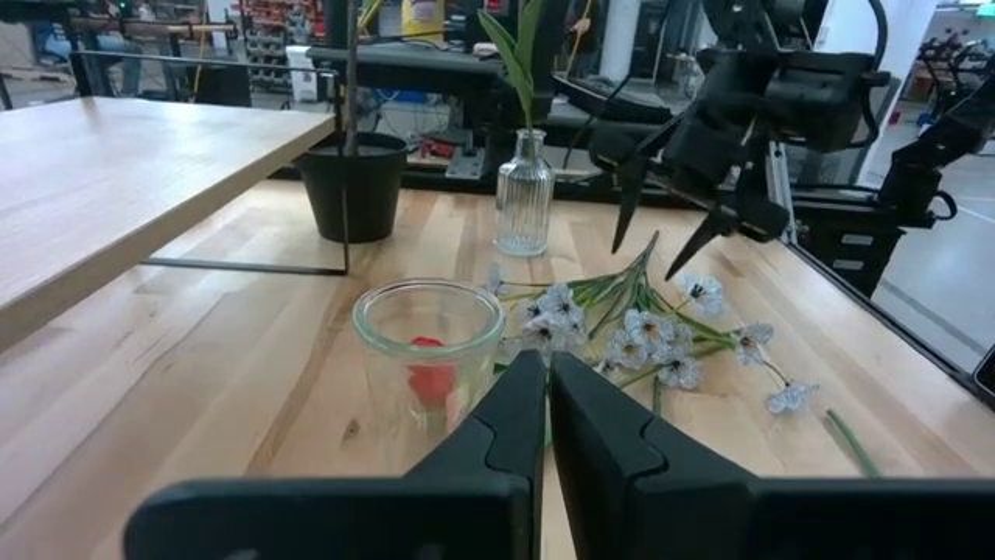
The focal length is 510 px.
| Wrist-cam up/down from the gripper's centerline toward the green stem at pixel (848, 436) | down |
| gap fingertips the vase at pixel (526, 178) | 41 cm |
| end effector to the flower at pixel (754, 335) axial | 29 cm |
| hand lateral shift for the flower at pixel (754, 335) | right: 20 cm |
| left or right from the fingertips to the green stem at pixel (848, 436) | right |
| the black pot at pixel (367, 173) horizontal side vs hand | left |
